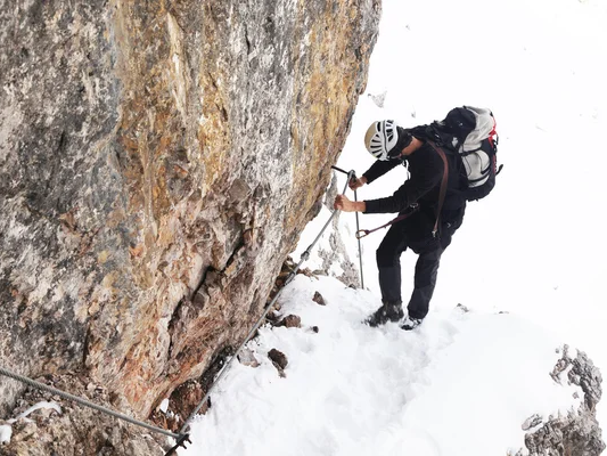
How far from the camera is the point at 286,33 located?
4.21m

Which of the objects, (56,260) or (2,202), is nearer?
(2,202)

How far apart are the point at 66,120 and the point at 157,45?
68 centimetres

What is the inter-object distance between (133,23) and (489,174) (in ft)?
13.7

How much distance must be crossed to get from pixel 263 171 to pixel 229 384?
210 centimetres

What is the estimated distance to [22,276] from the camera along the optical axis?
9.07ft

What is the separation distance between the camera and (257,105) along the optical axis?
4.21 metres

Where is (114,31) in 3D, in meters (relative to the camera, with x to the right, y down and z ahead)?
(-0.88, -0.91, 2.69)

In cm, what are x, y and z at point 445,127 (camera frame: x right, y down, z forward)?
(144, -102, 585)

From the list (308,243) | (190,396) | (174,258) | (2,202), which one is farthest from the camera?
(308,243)

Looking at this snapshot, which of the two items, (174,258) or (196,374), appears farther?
(196,374)

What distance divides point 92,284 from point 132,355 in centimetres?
90

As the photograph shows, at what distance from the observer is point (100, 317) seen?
3471 millimetres

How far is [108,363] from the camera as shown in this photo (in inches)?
145

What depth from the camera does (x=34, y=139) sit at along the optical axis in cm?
251

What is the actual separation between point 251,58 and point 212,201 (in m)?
1.03

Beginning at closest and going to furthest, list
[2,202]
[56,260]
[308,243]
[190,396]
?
[2,202], [56,260], [190,396], [308,243]

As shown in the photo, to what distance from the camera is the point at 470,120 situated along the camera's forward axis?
225 inches

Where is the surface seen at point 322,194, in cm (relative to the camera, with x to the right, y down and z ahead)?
(22, -38, 650)

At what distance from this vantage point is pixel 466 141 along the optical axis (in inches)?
229

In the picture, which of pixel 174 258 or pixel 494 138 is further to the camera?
pixel 494 138

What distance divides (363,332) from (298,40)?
3544 mm

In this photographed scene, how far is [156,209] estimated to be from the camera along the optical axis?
355 centimetres
